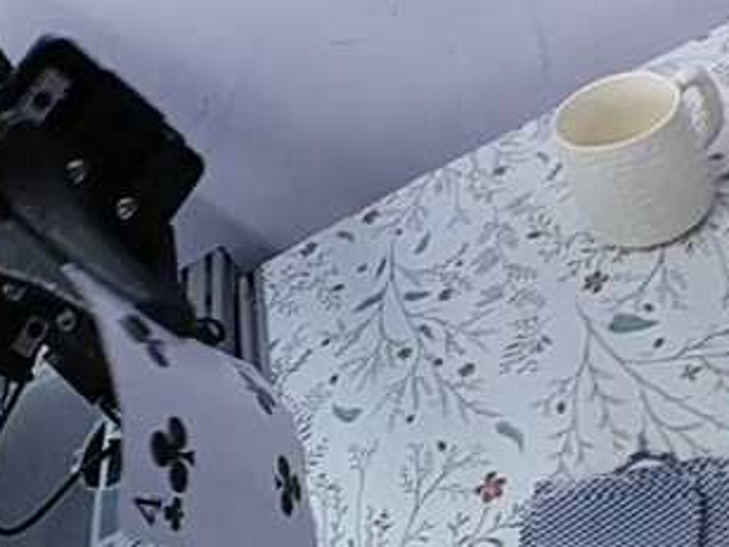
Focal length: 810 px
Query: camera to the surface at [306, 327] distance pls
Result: 25.6 in
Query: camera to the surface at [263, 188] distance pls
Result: 31.2 in
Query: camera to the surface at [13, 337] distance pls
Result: 9.6 in
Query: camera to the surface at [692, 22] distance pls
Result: 29.3 in
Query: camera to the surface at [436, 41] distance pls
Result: 28.8 in
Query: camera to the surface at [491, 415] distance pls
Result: 19.2 in
